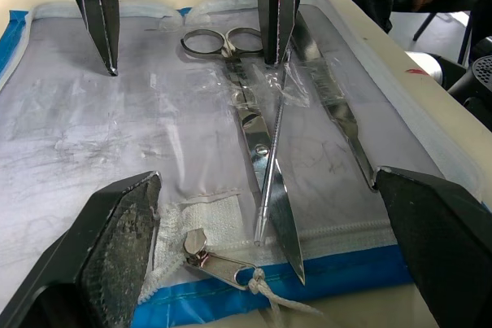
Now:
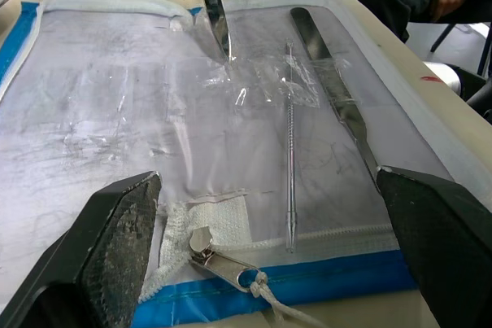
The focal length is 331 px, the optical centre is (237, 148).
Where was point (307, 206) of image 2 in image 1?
[300, 204]
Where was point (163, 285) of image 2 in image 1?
[159, 287]
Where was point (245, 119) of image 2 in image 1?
[236, 119]
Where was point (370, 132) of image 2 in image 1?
[361, 129]
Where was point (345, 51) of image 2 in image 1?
[334, 50]
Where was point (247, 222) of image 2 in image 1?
[241, 222]
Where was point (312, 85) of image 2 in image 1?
[302, 85]
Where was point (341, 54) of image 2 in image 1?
[331, 53]
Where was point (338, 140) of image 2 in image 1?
[330, 138]
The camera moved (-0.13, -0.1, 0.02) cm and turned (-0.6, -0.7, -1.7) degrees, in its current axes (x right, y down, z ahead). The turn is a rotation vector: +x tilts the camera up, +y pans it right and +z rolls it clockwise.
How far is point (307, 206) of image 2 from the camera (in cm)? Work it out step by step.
Same point in image 1: (300, 204)
Lens distortion: small
With the camera's turn undone = (300, 204) rotated by (0.6, 0.7, 1.7) degrees = (302, 202)
Parallax in x = 302 - 307 = -5 px, too small to triangulate
Estimated depth ≈ 10.0 cm
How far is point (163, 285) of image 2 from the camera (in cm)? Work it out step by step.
Same point in image 1: (159, 287)
Lens distortion: small
With the camera's turn undone = (159, 287) rotated by (0.6, 0.7, 1.7) degrees = (160, 280)
Parallax in y = 280 - 285 = -5 px, too small to triangulate
Estimated depth ≈ 8.6 cm
